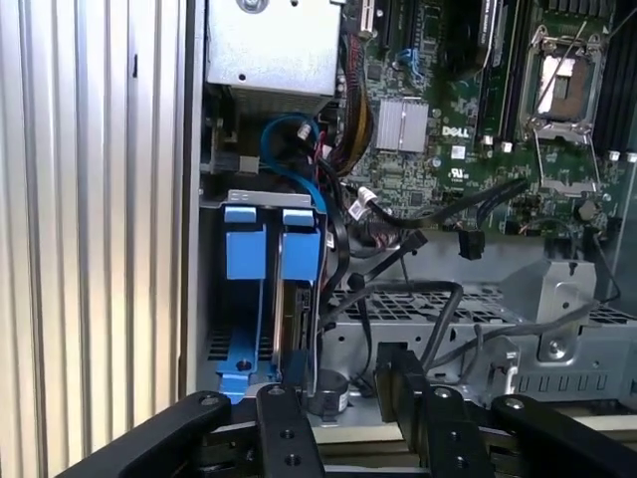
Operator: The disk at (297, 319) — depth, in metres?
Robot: 0.228
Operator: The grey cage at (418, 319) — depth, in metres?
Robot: 0.309
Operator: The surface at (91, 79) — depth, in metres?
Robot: 0.323
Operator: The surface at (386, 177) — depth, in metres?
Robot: 0.355
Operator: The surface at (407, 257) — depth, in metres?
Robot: 0.386
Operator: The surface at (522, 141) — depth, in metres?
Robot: 0.368
